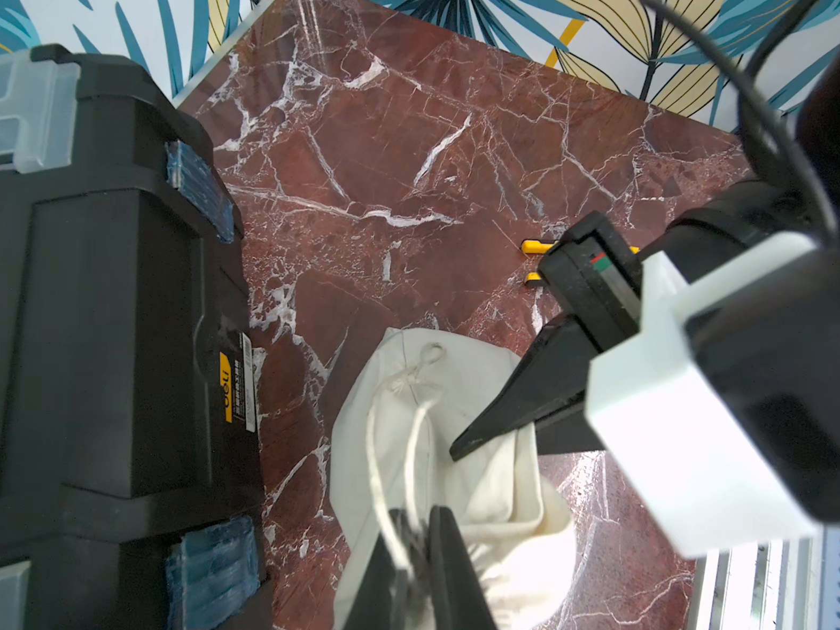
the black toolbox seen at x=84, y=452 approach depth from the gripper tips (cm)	5.8
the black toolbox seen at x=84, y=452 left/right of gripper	left
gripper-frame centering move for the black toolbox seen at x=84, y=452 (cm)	left: 15.2 and down: 3.6
